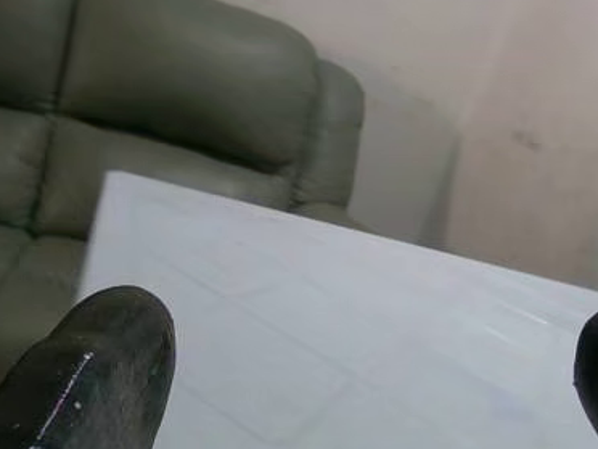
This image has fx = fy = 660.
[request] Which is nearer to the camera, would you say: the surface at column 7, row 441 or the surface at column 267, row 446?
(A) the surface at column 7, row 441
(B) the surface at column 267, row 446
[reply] A
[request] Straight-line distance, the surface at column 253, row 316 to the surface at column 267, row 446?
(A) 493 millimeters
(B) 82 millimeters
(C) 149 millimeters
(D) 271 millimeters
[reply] C
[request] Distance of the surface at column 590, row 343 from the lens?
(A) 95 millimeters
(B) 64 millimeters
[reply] A
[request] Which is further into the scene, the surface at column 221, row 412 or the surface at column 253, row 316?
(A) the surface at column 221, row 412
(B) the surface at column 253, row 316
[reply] B
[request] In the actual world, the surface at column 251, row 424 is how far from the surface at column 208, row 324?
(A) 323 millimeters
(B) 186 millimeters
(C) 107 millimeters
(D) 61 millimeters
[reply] C
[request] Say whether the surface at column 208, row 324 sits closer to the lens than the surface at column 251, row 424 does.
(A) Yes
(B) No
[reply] B
